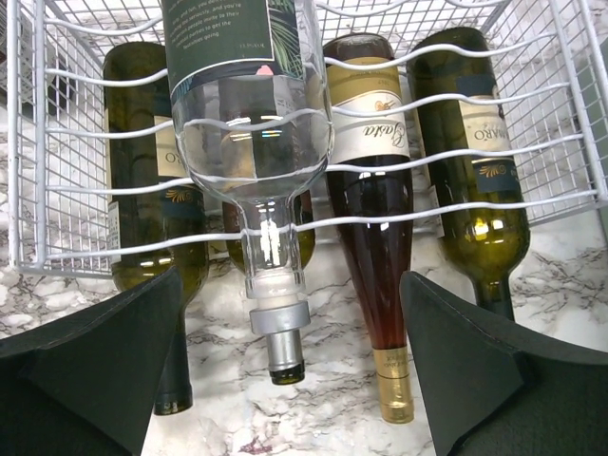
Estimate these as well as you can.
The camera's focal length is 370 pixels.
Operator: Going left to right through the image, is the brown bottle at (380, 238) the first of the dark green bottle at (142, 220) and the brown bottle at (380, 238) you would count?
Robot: No.
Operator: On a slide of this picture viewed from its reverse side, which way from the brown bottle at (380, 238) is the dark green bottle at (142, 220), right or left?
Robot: Right.
